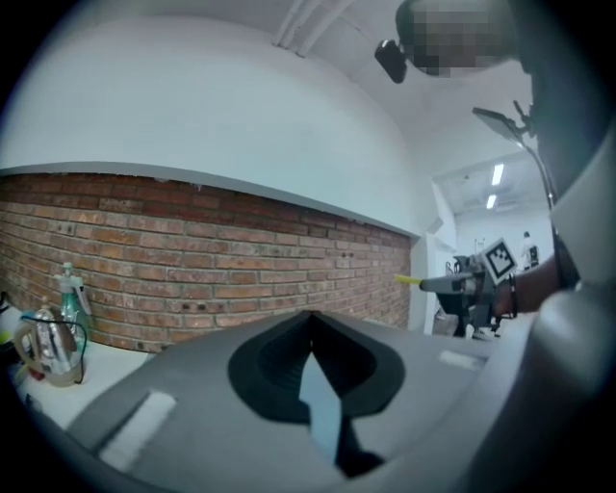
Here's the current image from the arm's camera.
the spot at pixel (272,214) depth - 62.4 cm.
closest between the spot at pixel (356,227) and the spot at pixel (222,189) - The spot at pixel (222,189).
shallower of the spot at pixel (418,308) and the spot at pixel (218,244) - The spot at pixel (218,244).
